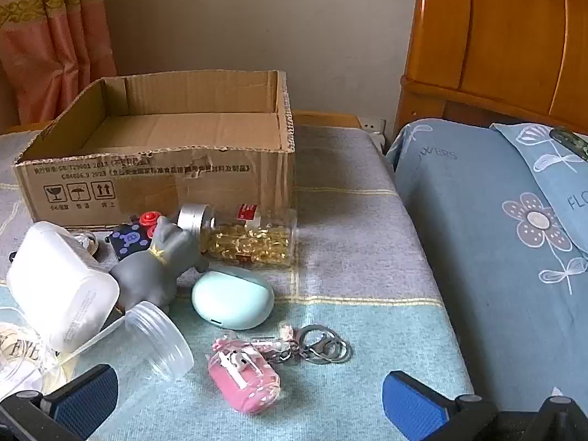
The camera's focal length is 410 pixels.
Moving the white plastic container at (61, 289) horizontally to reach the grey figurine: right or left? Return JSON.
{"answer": "right"}
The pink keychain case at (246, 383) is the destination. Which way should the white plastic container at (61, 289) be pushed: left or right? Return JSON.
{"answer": "right"}
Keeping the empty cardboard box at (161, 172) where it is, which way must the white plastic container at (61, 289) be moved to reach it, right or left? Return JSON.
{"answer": "right"}
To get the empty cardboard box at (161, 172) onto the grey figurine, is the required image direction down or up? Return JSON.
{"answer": "down"}
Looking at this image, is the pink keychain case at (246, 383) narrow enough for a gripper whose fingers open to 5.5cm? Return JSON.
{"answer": true}
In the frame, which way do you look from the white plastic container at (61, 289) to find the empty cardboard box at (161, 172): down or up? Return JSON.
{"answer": "up"}
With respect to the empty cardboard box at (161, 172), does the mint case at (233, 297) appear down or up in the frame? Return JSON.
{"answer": "down"}
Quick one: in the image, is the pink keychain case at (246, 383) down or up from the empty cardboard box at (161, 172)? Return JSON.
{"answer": "down"}
